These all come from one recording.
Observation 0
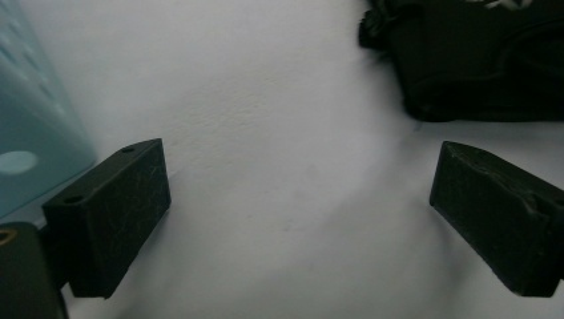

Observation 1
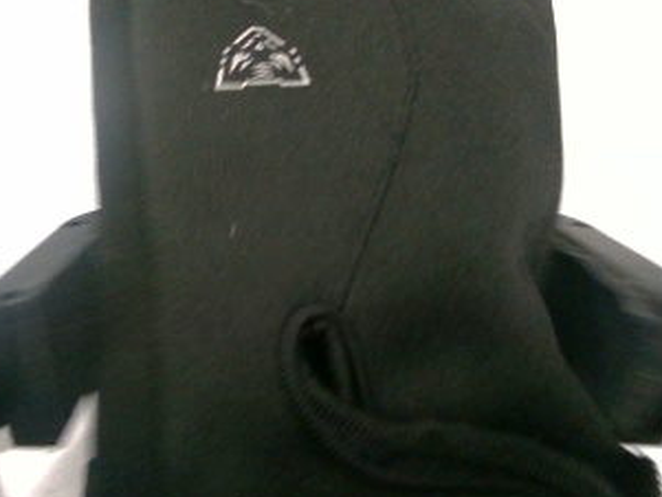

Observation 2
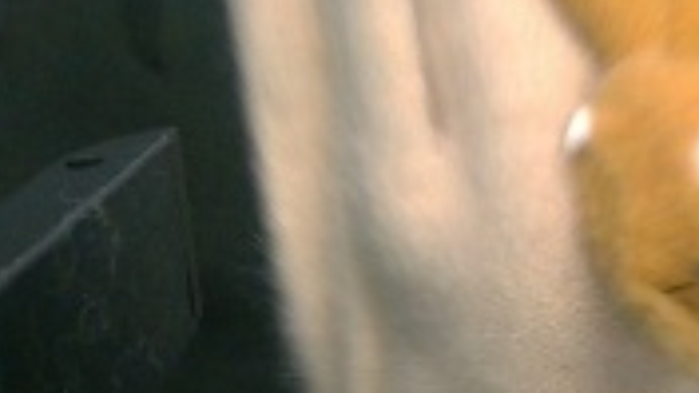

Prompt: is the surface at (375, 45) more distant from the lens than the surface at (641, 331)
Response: Yes

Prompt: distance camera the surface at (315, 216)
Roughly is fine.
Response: 14 centimeters

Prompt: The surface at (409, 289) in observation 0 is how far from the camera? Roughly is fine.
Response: 9 centimeters

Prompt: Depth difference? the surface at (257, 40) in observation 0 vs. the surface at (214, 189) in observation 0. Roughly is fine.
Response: 3 centimeters

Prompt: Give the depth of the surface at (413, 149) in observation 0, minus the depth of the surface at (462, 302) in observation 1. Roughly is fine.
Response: 3 centimeters

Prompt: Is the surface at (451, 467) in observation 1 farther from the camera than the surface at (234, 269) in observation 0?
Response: No

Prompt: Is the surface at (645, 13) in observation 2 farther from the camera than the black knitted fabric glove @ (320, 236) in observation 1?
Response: Yes

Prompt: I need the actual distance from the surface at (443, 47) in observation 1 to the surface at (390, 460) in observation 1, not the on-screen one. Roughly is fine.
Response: 8 centimeters

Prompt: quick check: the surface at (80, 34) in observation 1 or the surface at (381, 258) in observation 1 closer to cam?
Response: The surface at (381, 258) in observation 1

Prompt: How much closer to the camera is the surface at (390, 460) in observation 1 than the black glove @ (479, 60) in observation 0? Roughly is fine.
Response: 2 centimeters

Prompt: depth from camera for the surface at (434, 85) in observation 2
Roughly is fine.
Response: 13 centimeters

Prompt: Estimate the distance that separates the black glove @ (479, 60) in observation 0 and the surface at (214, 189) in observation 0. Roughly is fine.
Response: 10 centimeters

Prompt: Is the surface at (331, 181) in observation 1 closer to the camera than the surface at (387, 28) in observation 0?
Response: Yes

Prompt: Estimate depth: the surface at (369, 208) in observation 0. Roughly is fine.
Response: 10 centimeters

